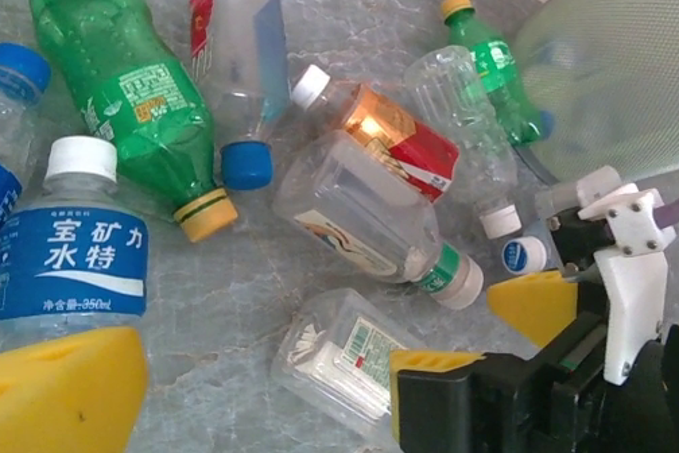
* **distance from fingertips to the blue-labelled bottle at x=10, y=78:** 10.6in
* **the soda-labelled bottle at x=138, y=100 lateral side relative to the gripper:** left
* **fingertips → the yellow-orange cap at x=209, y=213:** 8.7in
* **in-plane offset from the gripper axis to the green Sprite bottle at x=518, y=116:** right 4.2in, down 4.2in
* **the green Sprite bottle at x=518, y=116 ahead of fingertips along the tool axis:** 15.0in
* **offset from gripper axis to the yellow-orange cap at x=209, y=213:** left 4.1in, down 3.2in
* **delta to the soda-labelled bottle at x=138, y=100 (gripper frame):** left 5.4in, down 0.9in, forward 7.4in
